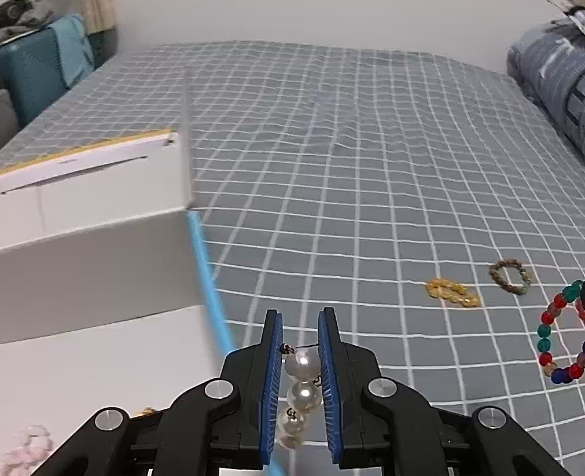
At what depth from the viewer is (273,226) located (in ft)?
1.488

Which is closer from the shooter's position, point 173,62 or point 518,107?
point 518,107

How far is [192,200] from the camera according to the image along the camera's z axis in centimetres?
27.2

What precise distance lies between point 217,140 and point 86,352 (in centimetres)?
47.2

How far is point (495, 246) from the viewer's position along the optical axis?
17.00 inches

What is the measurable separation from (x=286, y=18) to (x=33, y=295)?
3.558ft

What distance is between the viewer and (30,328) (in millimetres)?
279

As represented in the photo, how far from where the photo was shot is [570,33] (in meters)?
0.681

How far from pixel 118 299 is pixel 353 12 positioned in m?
1.080

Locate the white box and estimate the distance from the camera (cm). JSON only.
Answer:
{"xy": [69, 379], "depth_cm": 26.6}

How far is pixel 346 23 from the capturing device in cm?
98.9

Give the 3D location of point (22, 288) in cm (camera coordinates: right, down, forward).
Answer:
(-24.2, 4.5, 24.9)

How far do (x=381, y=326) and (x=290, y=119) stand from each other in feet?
1.737

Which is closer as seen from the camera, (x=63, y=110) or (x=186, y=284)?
(x=186, y=284)

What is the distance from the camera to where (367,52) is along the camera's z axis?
3.304 feet

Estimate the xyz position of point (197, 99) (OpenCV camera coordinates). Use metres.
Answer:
(-0.235, -0.342, 0.812)

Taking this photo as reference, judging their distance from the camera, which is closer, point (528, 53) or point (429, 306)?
point (429, 306)

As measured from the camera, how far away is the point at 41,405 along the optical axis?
0.240 meters
